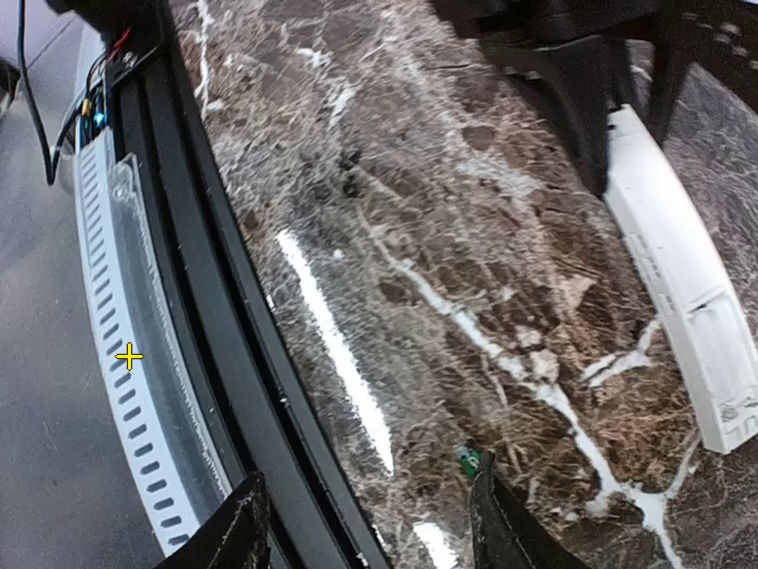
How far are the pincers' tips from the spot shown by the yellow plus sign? The distance separating the spot shown by the yellow plus sign from the fingertips is 181 mm.
